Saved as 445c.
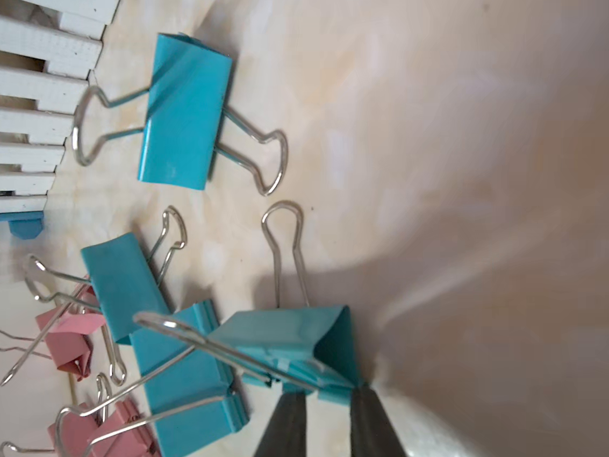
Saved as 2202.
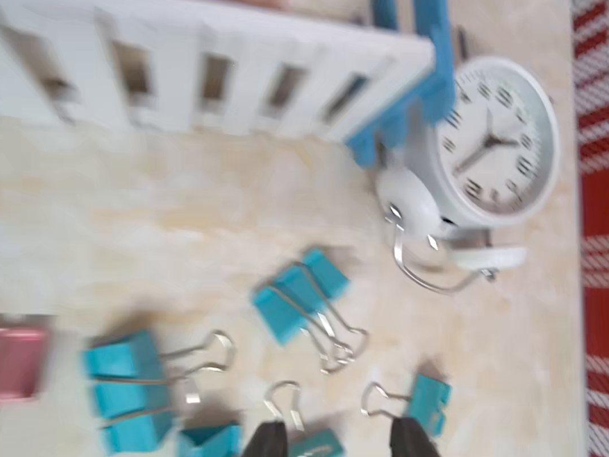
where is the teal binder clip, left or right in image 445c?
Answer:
Left
